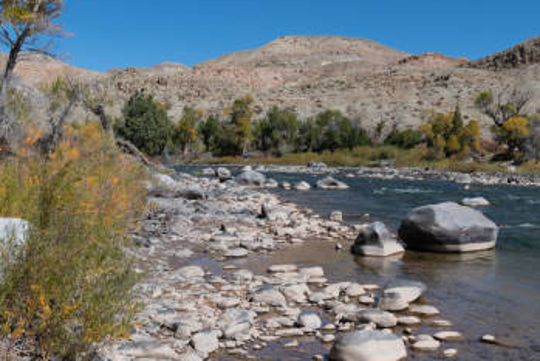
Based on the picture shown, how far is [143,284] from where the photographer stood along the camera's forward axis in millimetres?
6938

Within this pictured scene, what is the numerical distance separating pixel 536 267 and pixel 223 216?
7803 millimetres

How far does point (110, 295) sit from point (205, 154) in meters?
64.7

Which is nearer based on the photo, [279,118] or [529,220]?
[529,220]

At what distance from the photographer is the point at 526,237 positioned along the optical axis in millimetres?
11464

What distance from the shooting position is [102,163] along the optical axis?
8295 mm

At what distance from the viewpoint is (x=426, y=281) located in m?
7.75

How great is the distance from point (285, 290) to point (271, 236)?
14.4ft

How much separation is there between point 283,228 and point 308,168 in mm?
36609

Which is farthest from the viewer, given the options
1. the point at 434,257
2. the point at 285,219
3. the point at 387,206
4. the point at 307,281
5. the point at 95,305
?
the point at 387,206

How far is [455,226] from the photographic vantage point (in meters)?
9.89

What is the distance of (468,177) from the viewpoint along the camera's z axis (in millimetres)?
34935

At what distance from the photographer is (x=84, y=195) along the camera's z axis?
17.7 feet

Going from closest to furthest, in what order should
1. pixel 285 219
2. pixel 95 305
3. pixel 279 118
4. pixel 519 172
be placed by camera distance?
pixel 95 305
pixel 285 219
pixel 519 172
pixel 279 118

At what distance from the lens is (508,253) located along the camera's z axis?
980 centimetres

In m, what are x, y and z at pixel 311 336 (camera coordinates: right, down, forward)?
(0.44, 1.60, 5.41)

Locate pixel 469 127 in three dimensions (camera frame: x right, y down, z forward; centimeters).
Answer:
(2066, -546, 5255)

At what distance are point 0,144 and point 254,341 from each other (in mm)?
11235

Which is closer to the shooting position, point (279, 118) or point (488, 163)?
point (488, 163)

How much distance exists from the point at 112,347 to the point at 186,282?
103 inches

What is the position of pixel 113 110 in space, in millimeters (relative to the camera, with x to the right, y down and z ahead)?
(-16079, -7301, 58780)

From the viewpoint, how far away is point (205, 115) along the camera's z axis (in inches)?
3130
